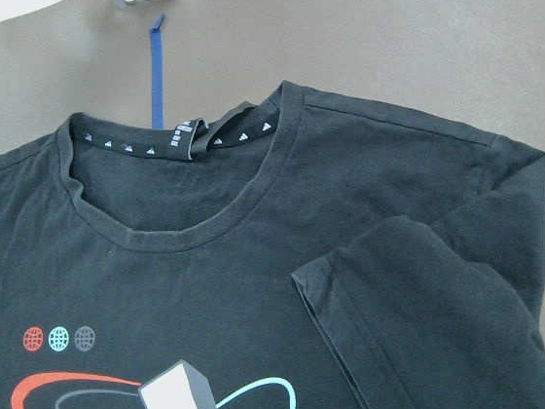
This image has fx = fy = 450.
Looking at the spot at x=141, y=66 and the spot at x=143, y=300, the one further back is the spot at x=141, y=66.
Looking at the spot at x=538, y=327 and the spot at x=157, y=393, the one further back is the spot at x=157, y=393.
The spot at x=93, y=149 has a depth from the camera of thirty-seven centimetres.
Measured in 3D, the distance from the spot at x=345, y=42 to the spot at x=59, y=298 is twenty-nine centimetres.
In the real scene, the spot at x=157, y=393 and the spot at x=143, y=300 are separated by six centimetres, point to point.
The spot at x=345, y=42 appears at a camera distance of thirty-four centimetres.
The spot at x=59, y=298 has a depth from the camera of thirty-five centimetres.
The distance separating the spot at x=141, y=66 and the spot at x=93, y=149 is roughly eight centimetres.
